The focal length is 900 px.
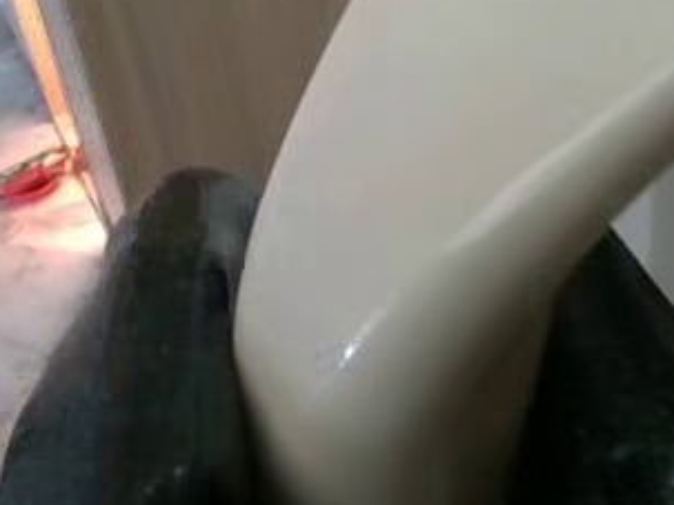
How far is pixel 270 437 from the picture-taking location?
0.202ft

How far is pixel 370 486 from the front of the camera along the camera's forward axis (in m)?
0.060

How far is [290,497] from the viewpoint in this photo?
0.205ft

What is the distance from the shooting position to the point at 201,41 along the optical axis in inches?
42.18

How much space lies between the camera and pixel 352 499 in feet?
0.200

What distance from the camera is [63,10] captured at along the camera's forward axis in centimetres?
102.1

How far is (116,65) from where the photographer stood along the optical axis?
1043 mm
